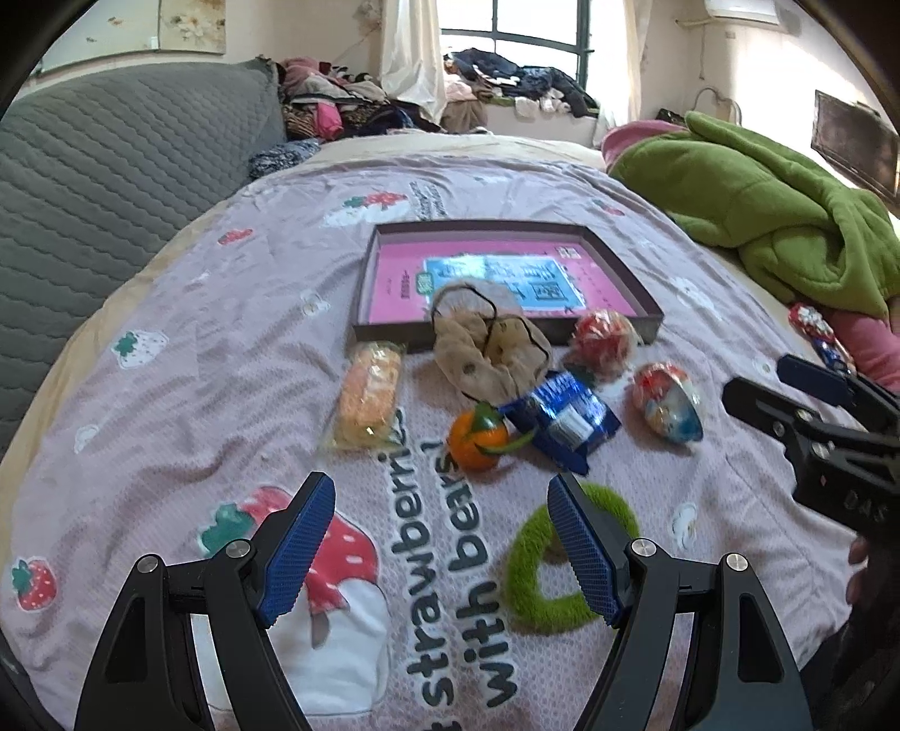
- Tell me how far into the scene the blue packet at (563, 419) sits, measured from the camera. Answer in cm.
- 20.1 cm
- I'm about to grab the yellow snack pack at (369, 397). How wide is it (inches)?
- 1.6 in
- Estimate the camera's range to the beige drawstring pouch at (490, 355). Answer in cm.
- 26.1 cm
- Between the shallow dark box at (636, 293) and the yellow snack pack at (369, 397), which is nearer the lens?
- the yellow snack pack
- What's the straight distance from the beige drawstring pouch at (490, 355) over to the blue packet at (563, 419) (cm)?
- 8.3 cm
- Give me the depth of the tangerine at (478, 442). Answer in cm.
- 20.4 cm
